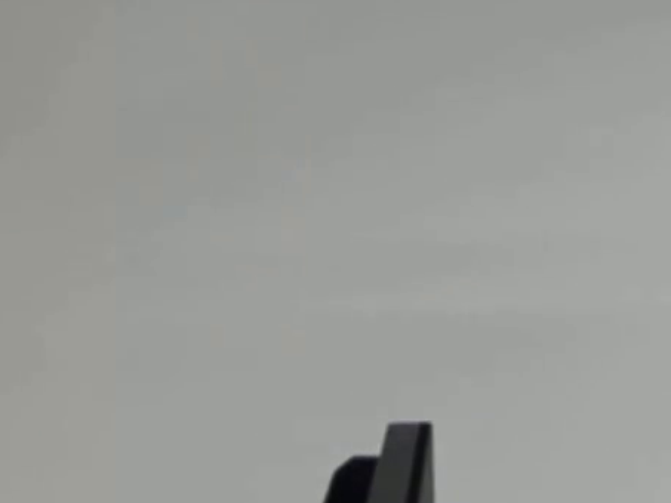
i need the depth for the surface at <42, 490>
Reply in plain English.
=> The depth is 0.446 m.
please estimate depth for the surface at <67, 176>
Reply in plain English.
=> Around 0.570 m.
Which is farther away in this picture, the flat door panels near <311, 129> or the surface at <31, 468>? Reply in plain English.
=> It's the flat door panels near <311, 129>.
Tell me the distance from the viewpoint to the surface at <39, 278>. Reply in plain English.
=> 0.529 m from the camera.
What's the distance to the surface at <572, 90> from the camera position? Reply in plain English.
=> Estimated at 0.502 m.
What depth does the camera see the surface at <575, 468> at? Reply in plain English.
=> Depth: 0.372 m.
Estimate how far from the lens the surface at <320, 170> is. Reply in plain English.
=> Estimated at 0.517 m.
